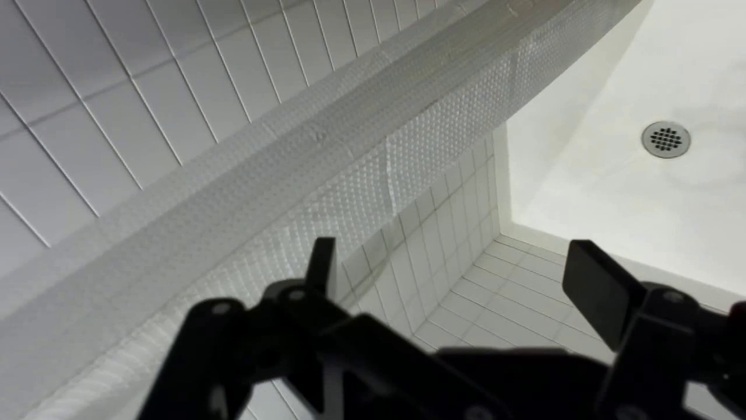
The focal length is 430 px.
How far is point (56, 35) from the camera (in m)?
0.555
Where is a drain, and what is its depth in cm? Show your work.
Location: (667, 139)
Edges: (666, 121), (666, 158)
Apparent span = 158 - 121 = 37 px
True span ~ 10.6 cm
Depth = focal length * true span / apparent span = 430 * 10.6 / 37 = 123.2 cm
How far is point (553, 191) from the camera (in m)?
1.533
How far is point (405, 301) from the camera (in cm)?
137.3
